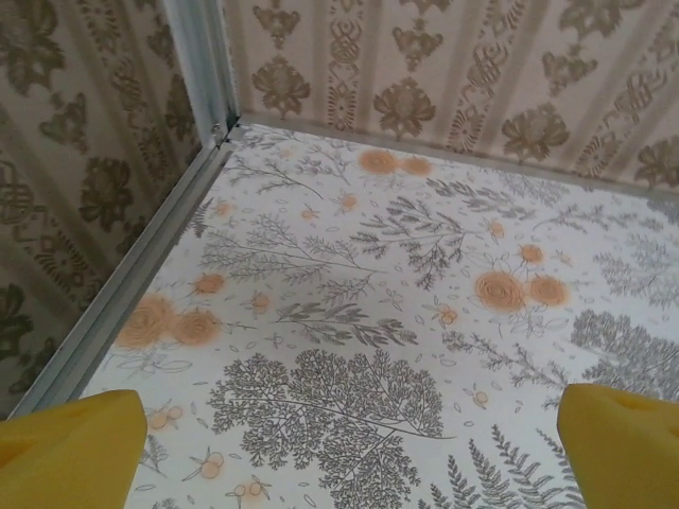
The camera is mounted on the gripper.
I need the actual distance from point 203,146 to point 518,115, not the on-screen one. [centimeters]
approximately 35.7 centimeters
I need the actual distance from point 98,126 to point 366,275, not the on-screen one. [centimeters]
approximately 25.4 centimeters
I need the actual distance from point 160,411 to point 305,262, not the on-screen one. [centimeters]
approximately 15.3 centimeters
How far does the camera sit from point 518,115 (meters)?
approximately 0.429 meters
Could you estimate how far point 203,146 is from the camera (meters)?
approximately 0.494 meters
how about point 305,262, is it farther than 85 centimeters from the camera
nope
